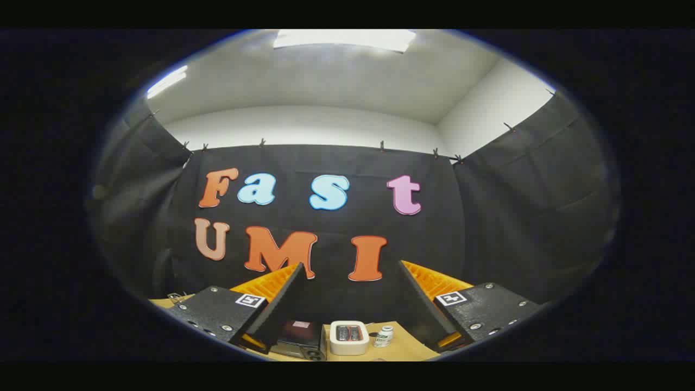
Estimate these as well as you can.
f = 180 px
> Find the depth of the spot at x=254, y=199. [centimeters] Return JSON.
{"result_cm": 73.0}
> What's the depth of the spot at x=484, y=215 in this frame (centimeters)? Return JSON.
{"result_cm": 71.4}
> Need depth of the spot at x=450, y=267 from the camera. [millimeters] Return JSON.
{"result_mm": 733}
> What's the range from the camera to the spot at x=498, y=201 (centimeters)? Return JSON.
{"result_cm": 64.3}
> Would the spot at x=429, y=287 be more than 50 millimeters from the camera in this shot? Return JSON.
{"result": true}
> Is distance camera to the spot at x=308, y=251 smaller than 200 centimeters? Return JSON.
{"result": true}
